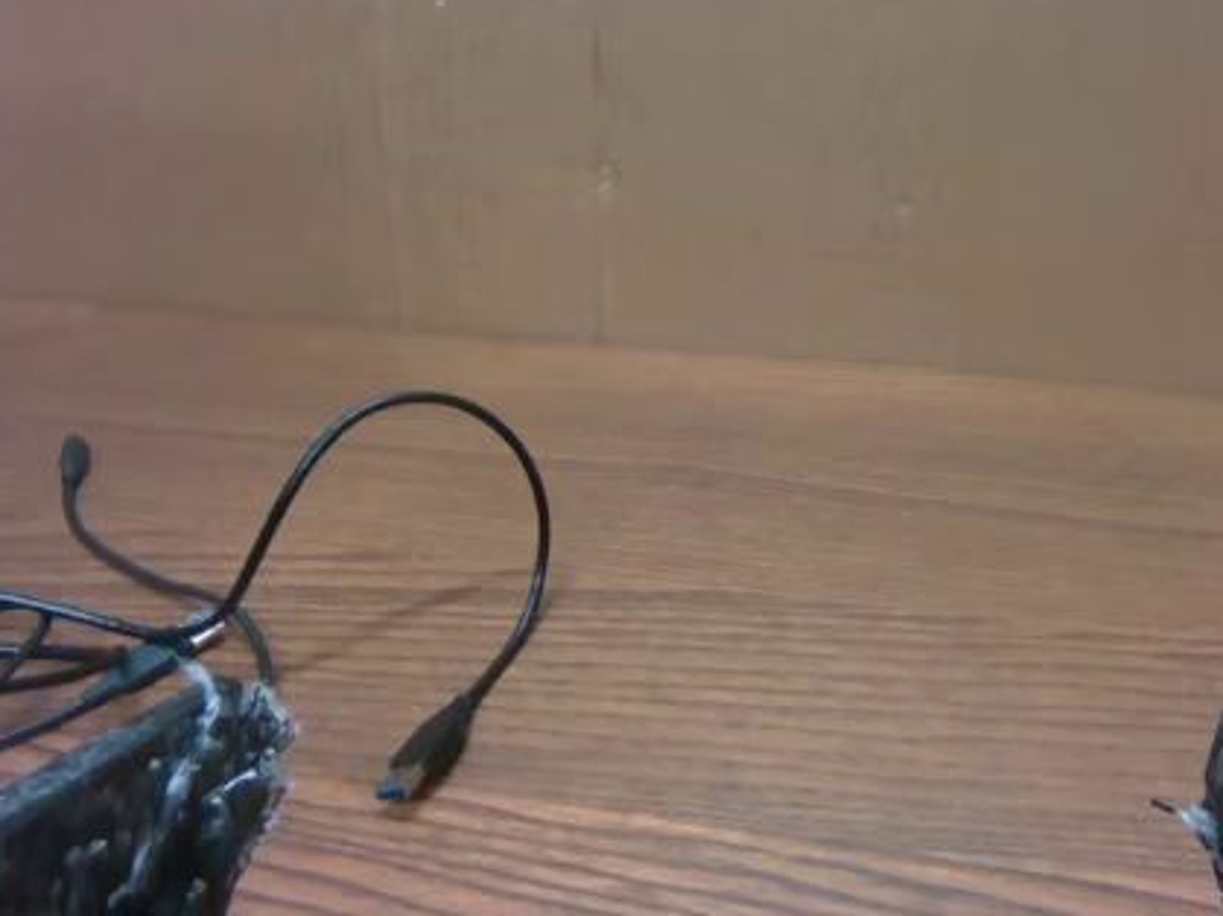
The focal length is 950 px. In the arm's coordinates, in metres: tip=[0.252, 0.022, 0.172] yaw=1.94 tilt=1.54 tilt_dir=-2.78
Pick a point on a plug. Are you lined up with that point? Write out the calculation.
Plug: at (427, 754)
Going straight down, the gripper lands: below the image
Gap right in the image ≈ -0.105 m
Gap up in the image ≈ 0.163 m
Image right, in the arm's axes = (cos(yaw), sin(yaw)) = (cos(1.94), sin(1.94)) = (-0.361, 0.933)
Image up, in the arm's axes = (-sin(yaw), cos(yaw)) = (-0.933, -0.361)
Move = gap right × image right + gap up × image up = -0.105 × (-0.361, 0.933) + 0.163 × (-0.933, -0.361) = (-0.114, -0.157) m
New position = tip + move = (0.252, 0.022) + (-0.114, -0.157) = (0.138, -0.135) m
Distance to move = √((-0.114)² + (-0.157)²) = 0.194 m
Lined up (within 0.02 m)? 0.194 ≥ 0.02, so no
